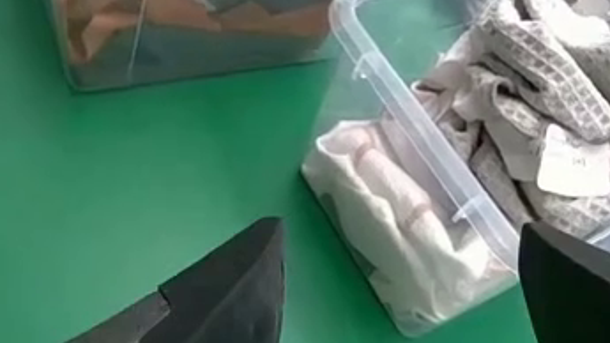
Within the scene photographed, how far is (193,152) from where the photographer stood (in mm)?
349

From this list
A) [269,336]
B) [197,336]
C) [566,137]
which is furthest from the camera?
[566,137]

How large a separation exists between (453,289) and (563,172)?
6.4cm

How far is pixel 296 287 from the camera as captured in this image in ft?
1.043

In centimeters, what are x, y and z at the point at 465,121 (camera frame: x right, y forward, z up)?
(7.4, 25.8, 2.3)

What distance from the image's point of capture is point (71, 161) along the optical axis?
32.5cm

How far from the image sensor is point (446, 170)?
19.2 cm

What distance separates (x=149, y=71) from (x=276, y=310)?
28.2 cm

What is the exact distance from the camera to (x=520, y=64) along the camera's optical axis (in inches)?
9.26

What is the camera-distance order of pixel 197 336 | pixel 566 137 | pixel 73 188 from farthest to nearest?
pixel 73 188, pixel 566 137, pixel 197 336

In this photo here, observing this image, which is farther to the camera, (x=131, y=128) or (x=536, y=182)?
(x=131, y=128)

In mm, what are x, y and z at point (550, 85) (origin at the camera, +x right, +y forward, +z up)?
(100, 226, 35)

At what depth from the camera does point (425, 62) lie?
12.36 inches

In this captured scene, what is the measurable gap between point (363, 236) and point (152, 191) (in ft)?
0.407

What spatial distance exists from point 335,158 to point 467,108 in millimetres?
67

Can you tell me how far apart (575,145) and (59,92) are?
283 millimetres

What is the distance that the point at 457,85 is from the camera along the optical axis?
0.272 m

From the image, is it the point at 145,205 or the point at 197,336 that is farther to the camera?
the point at 145,205

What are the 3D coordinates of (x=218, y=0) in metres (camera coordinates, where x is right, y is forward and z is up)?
(-0.048, 0.319, 0.095)

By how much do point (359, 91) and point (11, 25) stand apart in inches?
9.42

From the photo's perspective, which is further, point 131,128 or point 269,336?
point 131,128

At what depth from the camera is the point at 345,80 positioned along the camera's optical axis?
26.0 centimetres

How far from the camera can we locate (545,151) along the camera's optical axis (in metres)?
0.221
